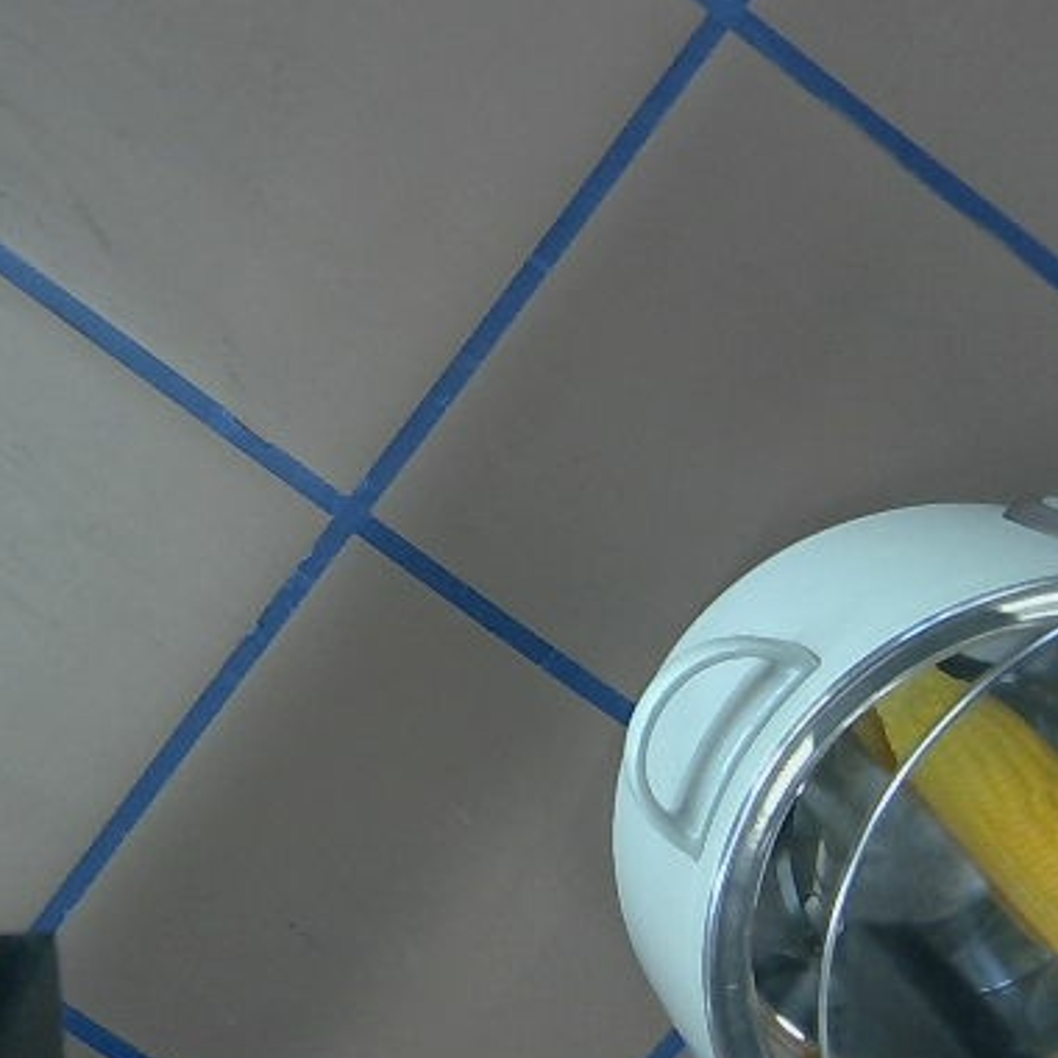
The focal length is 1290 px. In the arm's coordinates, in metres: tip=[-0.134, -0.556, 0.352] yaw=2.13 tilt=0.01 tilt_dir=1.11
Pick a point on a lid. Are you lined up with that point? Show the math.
Lid: pixel (1023, 942)
Going straight down, the gripper lands at: (371, 544)
Offset right in the picture ≈ 0.239 m
Offset up in the picture ≈ -0.145 m
Picture right, in the arm's axes = (cos(yaw), sin(yaw)) = (cos(2.13), sin(2.13)) = (-0.531, 0.848)
Picture up, in the arm's axes = (-sin(yaw), cos(yaw)) = (-0.848, -0.531)
Move = offset right × picture right + offset up × picture up = 0.239 × (-0.531, 0.848) + (-0.145) × (-0.848, -0.531) = (-0.004, 0.280) m
Target = tip + move = (-0.134, -0.556) + (-0.004, 0.280) = (-0.138, -0.276) m
Distance to move = √((-0.004)² + 0.280²) = 0.280 m
Lined up (within 0.02 m)? 0.280 ≥ 0.02, so no
